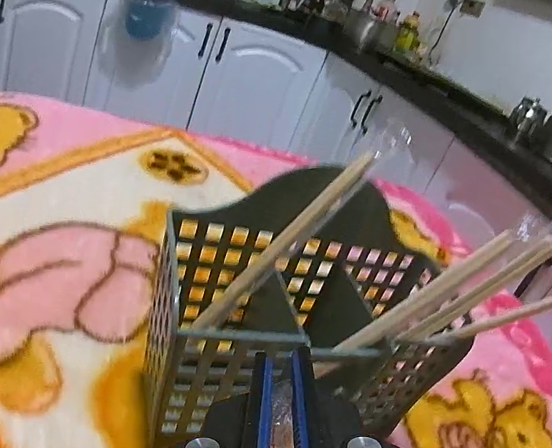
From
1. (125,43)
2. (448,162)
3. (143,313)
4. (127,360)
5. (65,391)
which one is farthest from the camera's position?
(125,43)

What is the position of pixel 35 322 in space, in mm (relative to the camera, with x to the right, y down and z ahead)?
(-168, 65, 256)

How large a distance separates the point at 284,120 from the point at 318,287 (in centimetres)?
140.7

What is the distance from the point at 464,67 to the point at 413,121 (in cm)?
84.7

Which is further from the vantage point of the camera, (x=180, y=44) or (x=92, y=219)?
(x=180, y=44)

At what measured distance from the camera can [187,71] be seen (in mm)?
1432

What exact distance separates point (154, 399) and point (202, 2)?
1.414 metres

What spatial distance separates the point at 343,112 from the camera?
1.324 metres

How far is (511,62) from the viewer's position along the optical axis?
1334mm

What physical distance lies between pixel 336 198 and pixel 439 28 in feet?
6.197

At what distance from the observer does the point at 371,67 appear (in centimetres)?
118.1

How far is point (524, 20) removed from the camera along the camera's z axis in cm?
128.2

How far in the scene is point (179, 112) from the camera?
1516 millimetres

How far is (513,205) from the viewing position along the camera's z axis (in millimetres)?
661

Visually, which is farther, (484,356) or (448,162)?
(448,162)

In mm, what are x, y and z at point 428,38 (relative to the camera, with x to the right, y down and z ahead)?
(701, -881, 1760)

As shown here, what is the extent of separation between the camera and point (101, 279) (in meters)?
0.316
